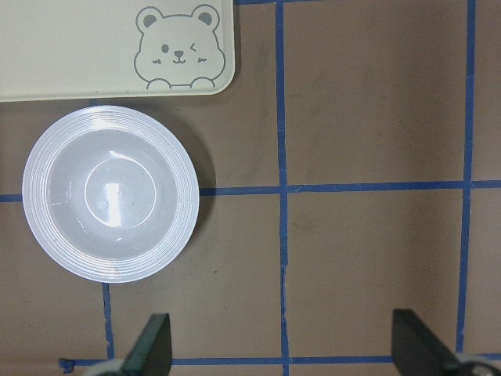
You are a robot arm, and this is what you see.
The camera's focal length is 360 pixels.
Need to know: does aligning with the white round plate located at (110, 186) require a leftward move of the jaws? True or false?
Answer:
True
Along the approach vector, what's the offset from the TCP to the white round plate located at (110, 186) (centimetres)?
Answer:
32.2
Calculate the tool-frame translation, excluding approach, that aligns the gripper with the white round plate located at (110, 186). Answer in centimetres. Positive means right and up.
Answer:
(-19.9, 3.1)
